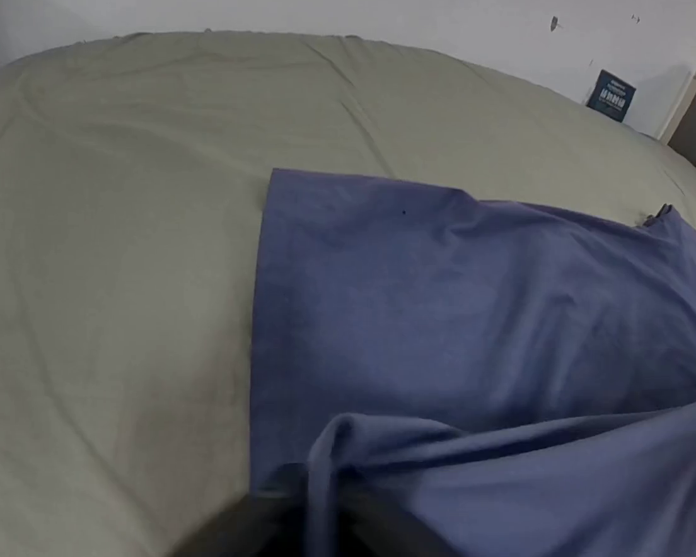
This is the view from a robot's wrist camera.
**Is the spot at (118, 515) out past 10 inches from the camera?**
no

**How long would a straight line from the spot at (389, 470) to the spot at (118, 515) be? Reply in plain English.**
About 4.8 inches, straight-line.

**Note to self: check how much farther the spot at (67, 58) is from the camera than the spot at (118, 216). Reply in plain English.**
10.3 inches.

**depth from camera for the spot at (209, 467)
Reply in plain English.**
The depth is 5.2 inches.

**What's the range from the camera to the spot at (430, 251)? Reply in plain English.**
It's roughly 8.8 inches from the lens.

